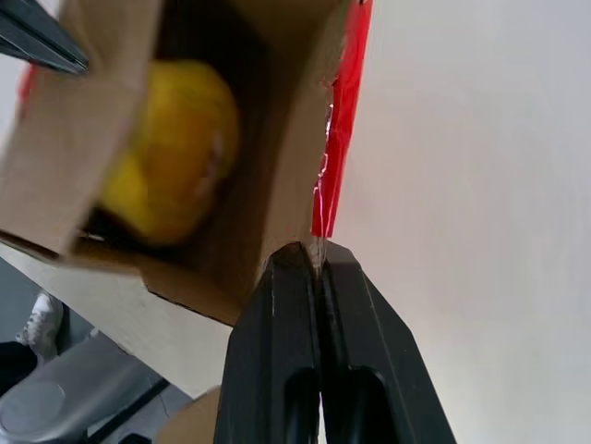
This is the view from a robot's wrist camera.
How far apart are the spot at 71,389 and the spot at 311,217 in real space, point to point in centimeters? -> 43.2 centimetres
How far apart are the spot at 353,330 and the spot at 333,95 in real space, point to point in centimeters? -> 4.8 centimetres
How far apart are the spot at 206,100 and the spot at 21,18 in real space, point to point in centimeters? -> 7.0 centimetres
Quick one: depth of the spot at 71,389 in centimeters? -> 39.0 centimetres
